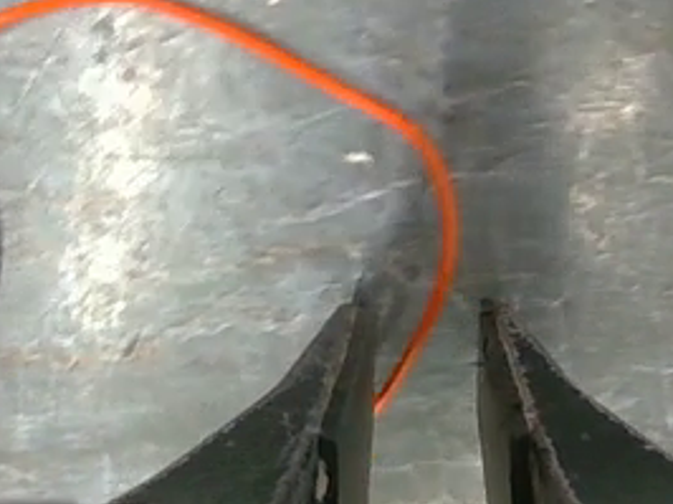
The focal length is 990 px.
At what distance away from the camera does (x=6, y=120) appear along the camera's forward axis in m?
0.15

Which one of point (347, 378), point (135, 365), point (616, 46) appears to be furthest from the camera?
point (135, 365)

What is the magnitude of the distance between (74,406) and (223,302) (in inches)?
1.20

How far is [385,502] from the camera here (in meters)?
0.16

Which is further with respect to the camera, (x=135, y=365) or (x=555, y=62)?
(x=135, y=365)

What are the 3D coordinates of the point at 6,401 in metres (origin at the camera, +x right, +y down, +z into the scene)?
(-0.052, 0.023, 0.164)

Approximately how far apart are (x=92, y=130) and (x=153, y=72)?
0.01 metres

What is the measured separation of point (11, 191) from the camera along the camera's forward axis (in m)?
0.15

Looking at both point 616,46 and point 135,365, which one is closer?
point 616,46

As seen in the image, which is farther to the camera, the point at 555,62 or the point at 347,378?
the point at 555,62

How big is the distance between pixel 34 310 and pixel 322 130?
2.10 inches

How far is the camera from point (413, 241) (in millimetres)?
149

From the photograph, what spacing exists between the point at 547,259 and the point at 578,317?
11mm

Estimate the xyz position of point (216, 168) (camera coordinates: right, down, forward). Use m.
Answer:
(-0.017, -0.012, 0.148)

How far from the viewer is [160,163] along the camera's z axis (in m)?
0.15

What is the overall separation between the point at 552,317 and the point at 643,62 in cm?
4.1

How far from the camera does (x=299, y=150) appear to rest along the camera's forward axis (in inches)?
5.76

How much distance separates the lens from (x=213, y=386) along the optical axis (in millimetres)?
159

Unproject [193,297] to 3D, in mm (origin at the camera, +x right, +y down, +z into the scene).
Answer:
(-22, 7, 155)

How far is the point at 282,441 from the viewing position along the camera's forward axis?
0.10 m

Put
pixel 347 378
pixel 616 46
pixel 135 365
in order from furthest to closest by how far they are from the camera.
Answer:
1. pixel 135 365
2. pixel 616 46
3. pixel 347 378

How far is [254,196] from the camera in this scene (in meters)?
0.15
